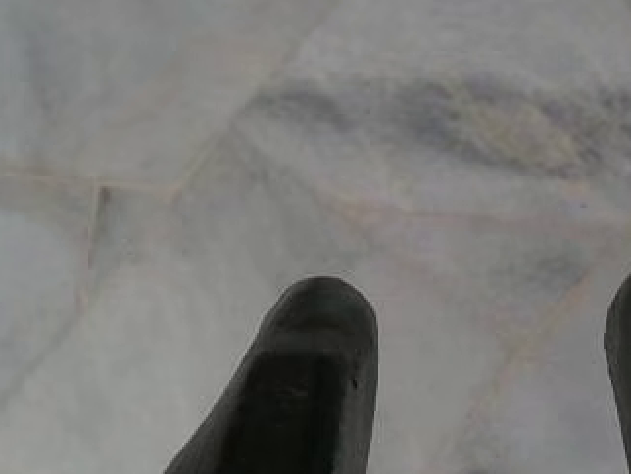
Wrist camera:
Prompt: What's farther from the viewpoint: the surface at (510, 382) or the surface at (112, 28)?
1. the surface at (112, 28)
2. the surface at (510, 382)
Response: 1.

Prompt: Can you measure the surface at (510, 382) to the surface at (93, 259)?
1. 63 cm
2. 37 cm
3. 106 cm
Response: 2.

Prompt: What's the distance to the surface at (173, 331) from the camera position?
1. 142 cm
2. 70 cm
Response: 2.

